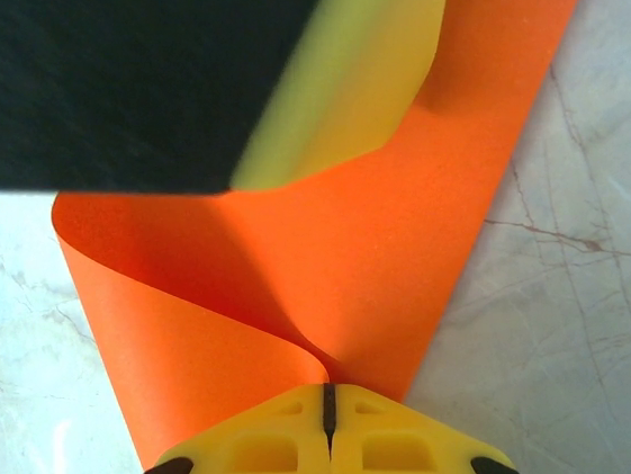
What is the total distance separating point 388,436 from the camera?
70 millimetres

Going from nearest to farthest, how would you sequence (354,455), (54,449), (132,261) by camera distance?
(354,455), (132,261), (54,449)

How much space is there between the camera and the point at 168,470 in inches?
2.40

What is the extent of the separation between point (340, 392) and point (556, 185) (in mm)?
53

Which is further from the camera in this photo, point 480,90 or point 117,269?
point 117,269

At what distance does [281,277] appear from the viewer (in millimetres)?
95

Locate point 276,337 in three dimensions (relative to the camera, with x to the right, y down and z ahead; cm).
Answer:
(-0.9, 2.2, 9.7)

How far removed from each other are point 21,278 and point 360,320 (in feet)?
0.389

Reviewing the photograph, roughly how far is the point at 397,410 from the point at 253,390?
0.036 metres

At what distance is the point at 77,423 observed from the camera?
13.7 cm

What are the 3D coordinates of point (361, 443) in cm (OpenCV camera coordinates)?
(0.7, 3.2, 6.8)

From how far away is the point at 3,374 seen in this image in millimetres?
154

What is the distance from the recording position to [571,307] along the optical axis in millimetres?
72

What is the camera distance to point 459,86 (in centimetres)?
7.5

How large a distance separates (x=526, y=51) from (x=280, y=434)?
73mm

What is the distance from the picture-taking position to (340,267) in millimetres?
89

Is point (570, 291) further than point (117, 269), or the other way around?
point (117, 269)

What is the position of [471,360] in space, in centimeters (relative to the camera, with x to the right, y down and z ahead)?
(2.9, 2.3, 8.1)

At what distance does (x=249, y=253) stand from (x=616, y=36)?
77 millimetres

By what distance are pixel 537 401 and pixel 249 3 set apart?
77mm

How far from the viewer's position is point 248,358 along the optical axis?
0.325ft

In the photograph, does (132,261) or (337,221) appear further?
(132,261)

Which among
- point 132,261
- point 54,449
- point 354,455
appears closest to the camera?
point 354,455
